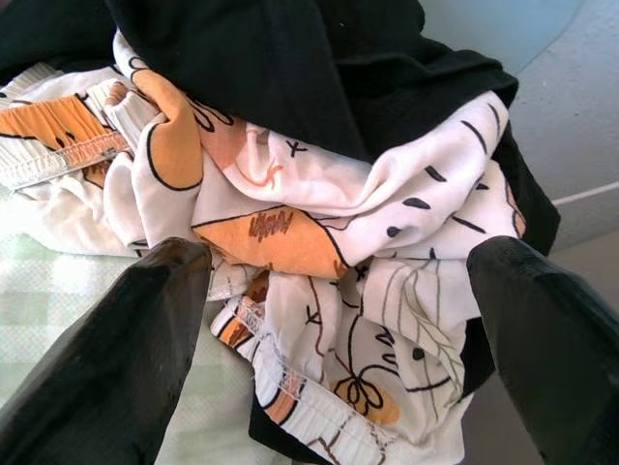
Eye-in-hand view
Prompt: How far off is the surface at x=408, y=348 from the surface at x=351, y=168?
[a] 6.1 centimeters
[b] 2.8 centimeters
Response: a

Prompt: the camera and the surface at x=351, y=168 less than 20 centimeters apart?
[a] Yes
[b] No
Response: a

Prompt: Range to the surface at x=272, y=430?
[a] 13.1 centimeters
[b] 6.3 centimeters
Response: a

